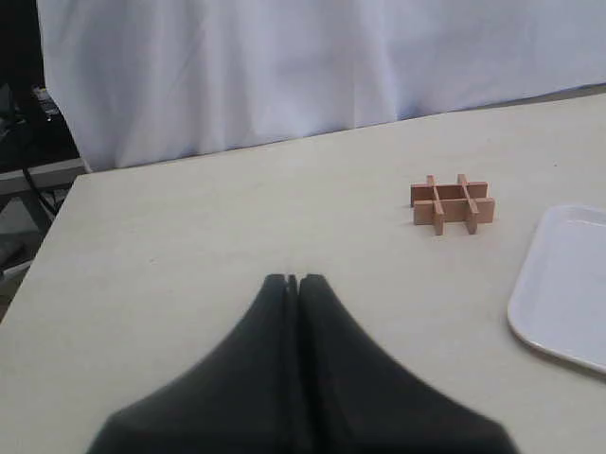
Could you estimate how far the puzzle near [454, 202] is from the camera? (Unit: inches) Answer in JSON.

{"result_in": 18.1}

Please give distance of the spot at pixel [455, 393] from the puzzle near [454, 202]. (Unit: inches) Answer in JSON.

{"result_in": 8.0}

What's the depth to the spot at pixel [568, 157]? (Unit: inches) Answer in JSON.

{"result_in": 21.7}

